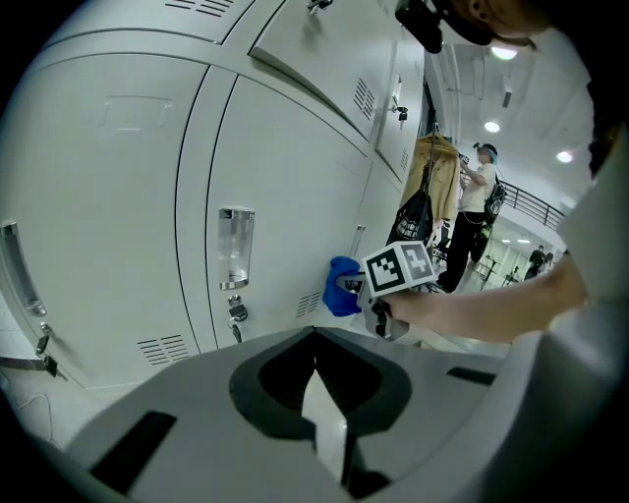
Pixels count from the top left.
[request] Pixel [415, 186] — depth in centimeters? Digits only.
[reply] 110.7
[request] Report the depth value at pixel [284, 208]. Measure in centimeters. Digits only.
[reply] 19.4
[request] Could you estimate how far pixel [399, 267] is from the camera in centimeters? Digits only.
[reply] 17.9
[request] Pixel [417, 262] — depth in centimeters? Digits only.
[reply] 18.1
